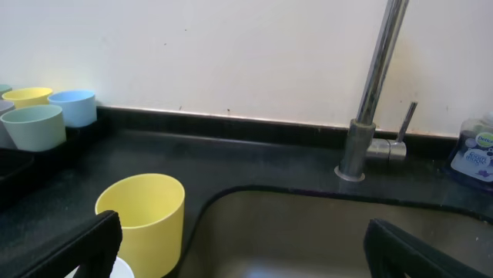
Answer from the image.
After a left-right flip of the image, is the faucet to the left or right of the yellow cup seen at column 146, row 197?
Options: right | left
=> left
Suppose a hand presses on the camera-view left side of the yellow cup and shoves it sideways; will the yellow cup go away from the gripper or toward the gripper?
Options: toward the gripper | away from the gripper
=> toward the gripper
If your eyes travel up the frame, which of the yellow cup or the faucet is the final one they meet?
Options: the faucet | the yellow cup
=> the faucet
Sorting the yellow cup and the faucet by pixel row counted from the top, largest first, which ends up first in the list: the faucet or the yellow cup?
Options: the faucet | the yellow cup
=> the yellow cup
If the camera had to face the faucet squarely, which way would it rotate, left or right?
Options: left | right
=> right
